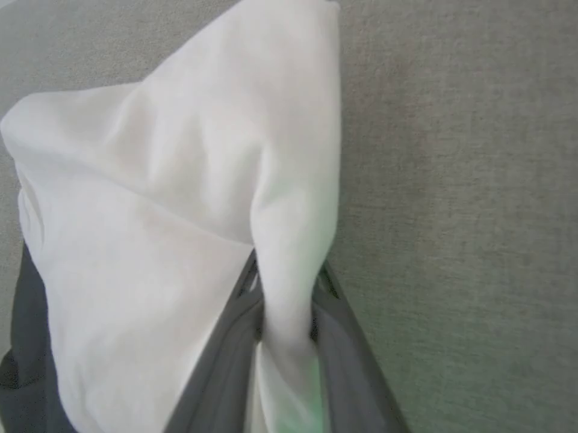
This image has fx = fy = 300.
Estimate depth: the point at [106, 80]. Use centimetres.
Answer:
21.5 cm
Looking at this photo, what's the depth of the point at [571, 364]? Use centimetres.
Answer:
9.6 cm
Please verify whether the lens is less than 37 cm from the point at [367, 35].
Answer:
yes
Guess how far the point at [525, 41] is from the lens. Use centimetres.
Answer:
12.2 cm
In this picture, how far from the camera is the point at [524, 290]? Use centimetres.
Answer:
10.4 cm
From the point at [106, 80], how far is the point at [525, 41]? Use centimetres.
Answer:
25.5 cm
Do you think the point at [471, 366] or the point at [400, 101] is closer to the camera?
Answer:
the point at [471, 366]
